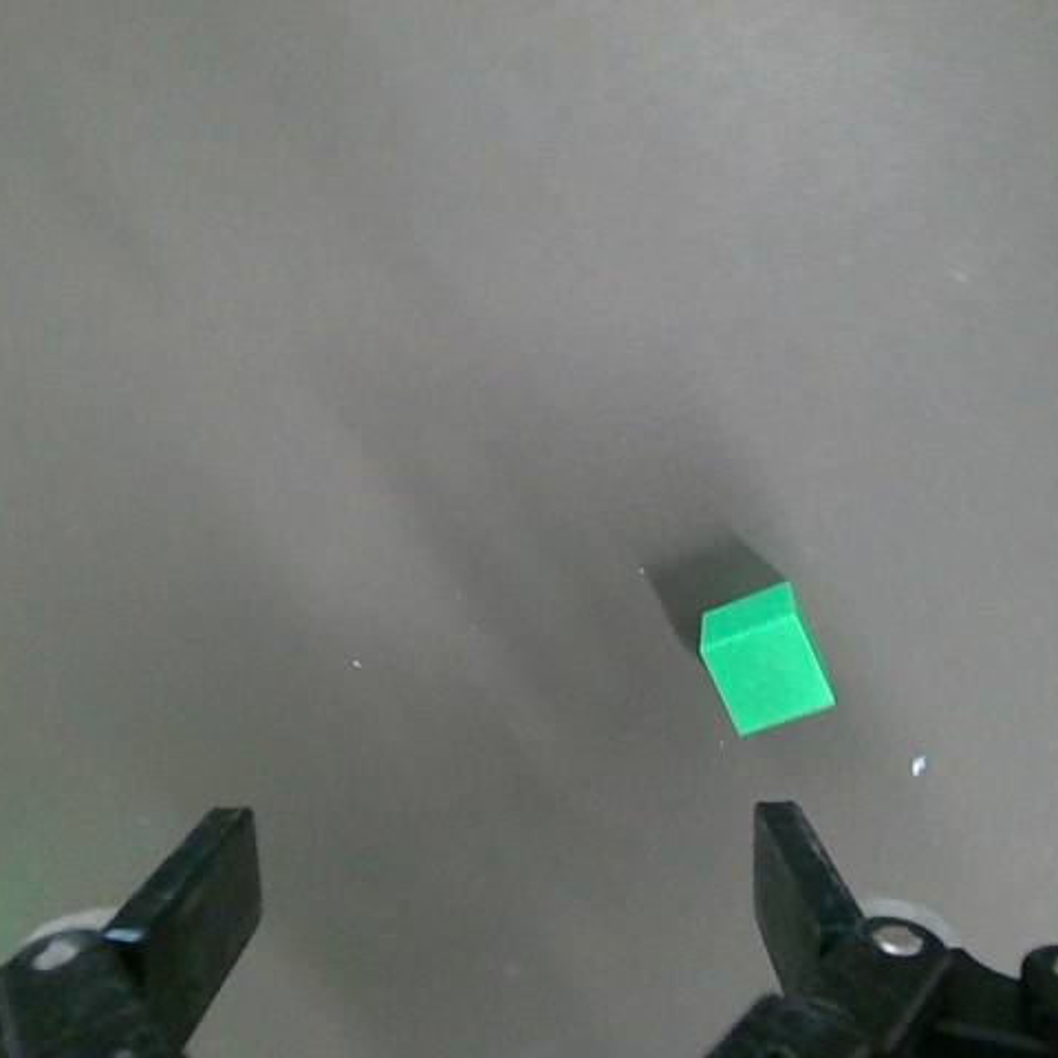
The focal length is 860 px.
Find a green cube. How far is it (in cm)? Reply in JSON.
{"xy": [759, 649], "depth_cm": 28.5}
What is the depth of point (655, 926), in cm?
36.0
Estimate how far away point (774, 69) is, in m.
0.27
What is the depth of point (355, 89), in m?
0.29
